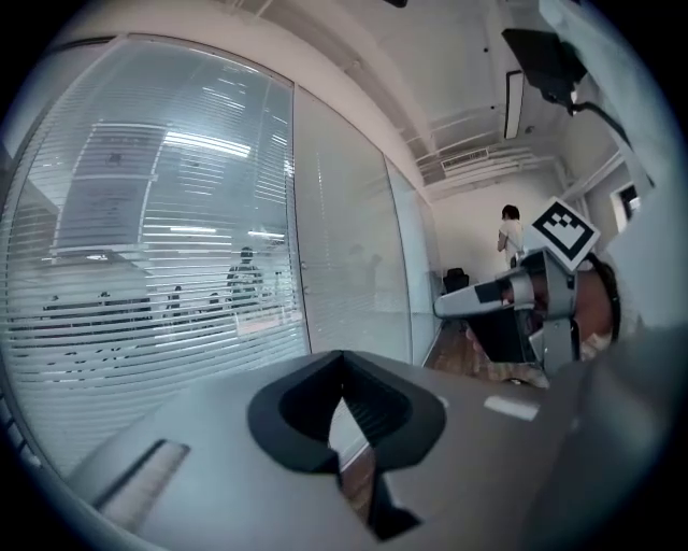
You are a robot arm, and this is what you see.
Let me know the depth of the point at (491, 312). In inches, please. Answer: 4.6 inches
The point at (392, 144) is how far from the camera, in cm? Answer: 143.1 centimeters
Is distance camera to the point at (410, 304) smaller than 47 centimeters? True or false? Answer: false
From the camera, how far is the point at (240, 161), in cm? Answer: 37.5 centimeters
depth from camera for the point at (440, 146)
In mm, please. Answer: 1844 millimeters
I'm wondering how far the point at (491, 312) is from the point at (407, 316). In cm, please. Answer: 107.6 centimeters
